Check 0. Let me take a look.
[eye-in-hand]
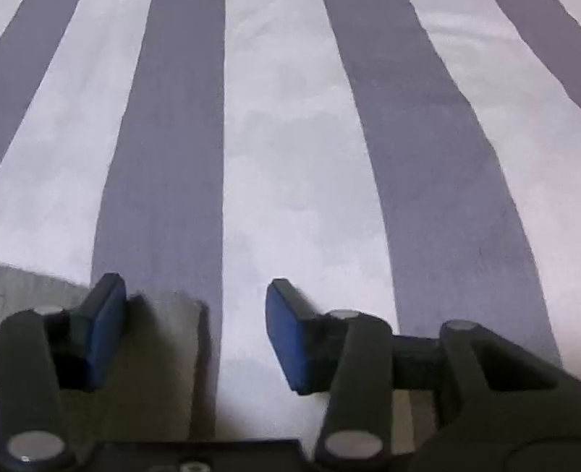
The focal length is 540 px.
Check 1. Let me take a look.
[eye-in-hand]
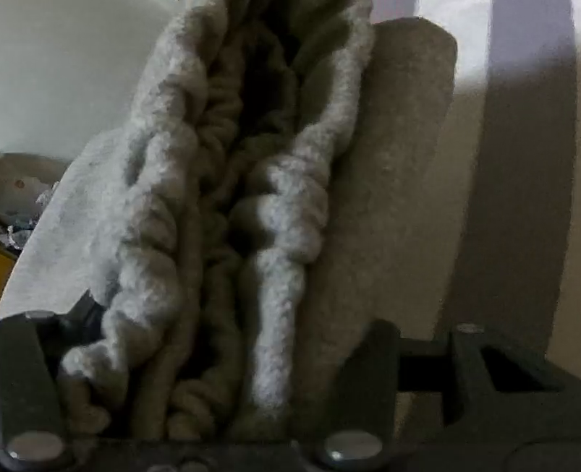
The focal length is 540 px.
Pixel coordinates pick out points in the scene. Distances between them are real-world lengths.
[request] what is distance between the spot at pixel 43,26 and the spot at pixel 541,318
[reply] 249.8 cm.
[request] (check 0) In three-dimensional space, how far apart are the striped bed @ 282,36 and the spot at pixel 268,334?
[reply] 15.8 cm.
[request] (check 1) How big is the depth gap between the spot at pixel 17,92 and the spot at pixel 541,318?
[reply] 189.2 cm.
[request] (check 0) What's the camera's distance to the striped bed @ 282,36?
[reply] 24.6 cm.
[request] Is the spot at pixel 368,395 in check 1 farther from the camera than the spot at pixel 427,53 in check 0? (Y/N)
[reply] N.
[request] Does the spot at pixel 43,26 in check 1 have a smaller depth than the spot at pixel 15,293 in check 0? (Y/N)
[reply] N.
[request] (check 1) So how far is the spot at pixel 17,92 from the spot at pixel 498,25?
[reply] 228.3 cm.
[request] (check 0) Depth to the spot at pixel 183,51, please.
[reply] 24.4 cm.
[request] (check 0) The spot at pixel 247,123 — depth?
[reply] 20.6 cm.
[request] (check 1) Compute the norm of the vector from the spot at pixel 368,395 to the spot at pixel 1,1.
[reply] 256.4 cm.
